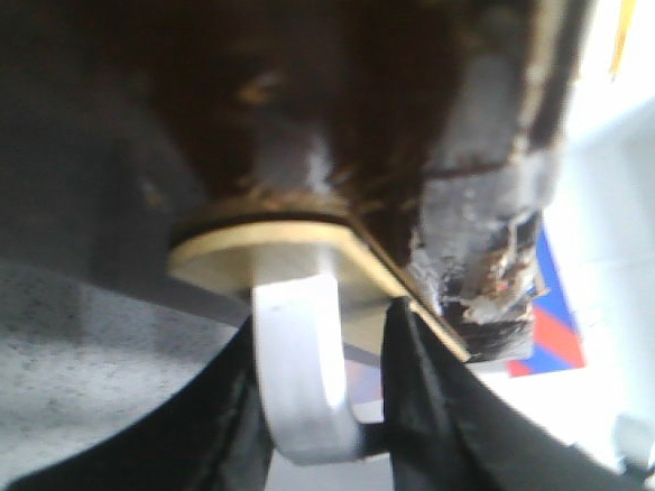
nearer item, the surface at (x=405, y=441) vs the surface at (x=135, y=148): The surface at (x=135, y=148).
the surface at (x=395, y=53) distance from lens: 5.2 cm.
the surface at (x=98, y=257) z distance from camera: 9.1 cm.
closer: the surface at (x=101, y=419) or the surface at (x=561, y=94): The surface at (x=561, y=94).
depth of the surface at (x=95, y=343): 25.8 cm.
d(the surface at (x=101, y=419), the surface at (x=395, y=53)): 24.5 cm.
